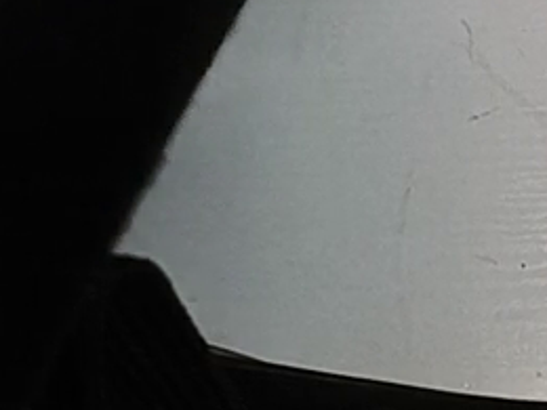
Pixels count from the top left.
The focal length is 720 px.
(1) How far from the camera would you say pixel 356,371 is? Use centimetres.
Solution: Approx. 19.2 centimetres
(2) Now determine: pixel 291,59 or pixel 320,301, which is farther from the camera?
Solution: Pixel 291,59
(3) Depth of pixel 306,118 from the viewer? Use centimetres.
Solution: Approx. 22.8 centimetres
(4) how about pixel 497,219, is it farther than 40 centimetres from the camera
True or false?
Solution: False
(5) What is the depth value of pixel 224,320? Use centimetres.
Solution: Approx. 20.4 centimetres
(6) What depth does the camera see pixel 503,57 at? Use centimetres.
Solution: Approx. 22.6 centimetres
